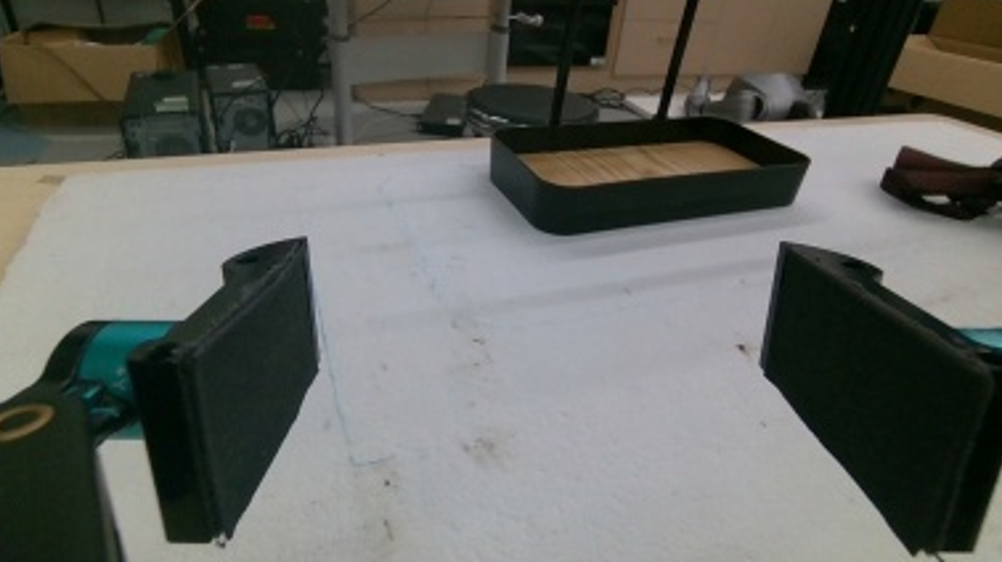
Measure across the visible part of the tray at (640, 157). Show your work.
True span ≈ 20.0 cm
Opposite edges: (494, 184), (806, 165)
Apparent span = √((806 - 494)² + (184 - 165)²) = 313 px
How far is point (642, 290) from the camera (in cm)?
29.0
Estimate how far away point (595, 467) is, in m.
0.20
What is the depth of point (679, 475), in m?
0.19
